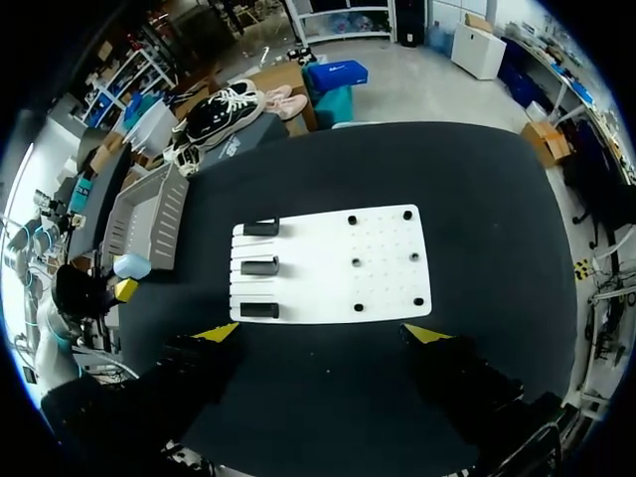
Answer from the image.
1. How far does the spot at pixel (391, 410) sit from the spot at pixel (359, 349) (mm)?
Somewhere around 116 mm.
2. Please tell me the depth of the basket at (144, 214) as seen from the camera. Give it in mm.
The depth is 444 mm.
3. The board at (378, 288) closer than 500 mm to the lens?
Yes
4. Along the optical axis, what's the offset from the spot at pixel (461, 222) to the spot at pixel (164, 132) (mm)?
Roughly 825 mm farther from the camera.
5. What is the distance between the camera and the spot at pixel (391, 410) (mm)?
Its depth is about 227 mm.
6. please estimate depth for the spot at pixel (404, 403)
Give it in mm.
Around 225 mm.
7. Compute the depth of the spot at pixel (359, 349) in camera coordinates. Give it in mm.
Roughly 260 mm from the viewpoint.
8. What's the depth to the spot at pixel (153, 306) (mm)?
It's about 357 mm away.
